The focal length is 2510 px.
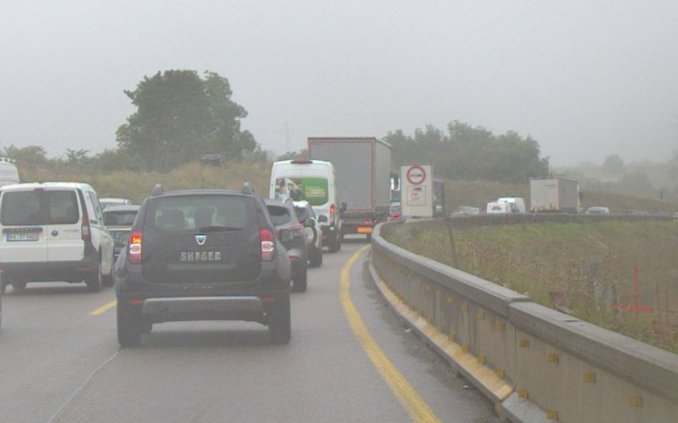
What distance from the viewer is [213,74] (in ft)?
82.0

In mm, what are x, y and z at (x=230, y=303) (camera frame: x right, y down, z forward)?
(-1081, 911, 24964)

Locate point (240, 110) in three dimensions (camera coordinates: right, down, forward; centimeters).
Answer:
(-121, -125, 3104)

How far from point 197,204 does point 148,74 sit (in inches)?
54.7

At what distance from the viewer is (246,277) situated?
82.0 ft

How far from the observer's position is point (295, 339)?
2506 centimetres

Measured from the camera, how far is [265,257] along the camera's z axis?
82.0 ft

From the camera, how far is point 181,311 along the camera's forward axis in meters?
25.1

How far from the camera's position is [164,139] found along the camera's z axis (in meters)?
24.9

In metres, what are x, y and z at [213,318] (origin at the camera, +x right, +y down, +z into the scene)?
(-1.28, 1.10, 25.75)

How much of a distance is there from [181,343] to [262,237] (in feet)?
4.36

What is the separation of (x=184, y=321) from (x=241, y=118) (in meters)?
6.29

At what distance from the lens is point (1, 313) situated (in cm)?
2706

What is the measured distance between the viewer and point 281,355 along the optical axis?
2491cm

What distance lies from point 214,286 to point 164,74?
216 centimetres

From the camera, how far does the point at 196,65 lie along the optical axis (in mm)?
24941
